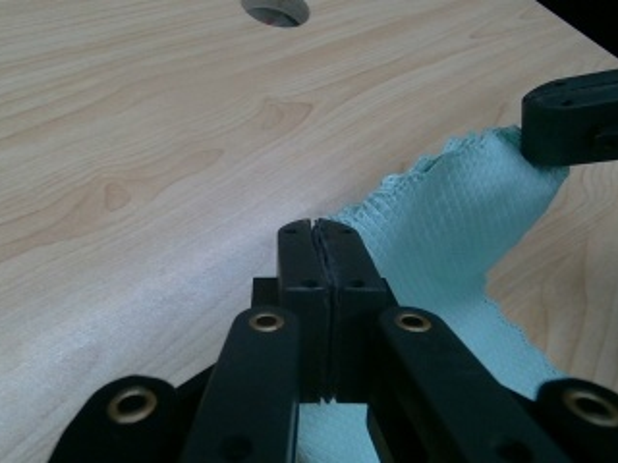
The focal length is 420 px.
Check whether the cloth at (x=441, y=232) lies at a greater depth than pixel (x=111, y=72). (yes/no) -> No
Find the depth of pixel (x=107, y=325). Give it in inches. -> 6.0 inches
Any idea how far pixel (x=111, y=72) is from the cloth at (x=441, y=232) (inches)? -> 7.5 inches
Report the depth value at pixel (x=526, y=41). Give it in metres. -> 0.362 metres
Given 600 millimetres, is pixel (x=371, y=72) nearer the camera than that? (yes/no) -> Yes
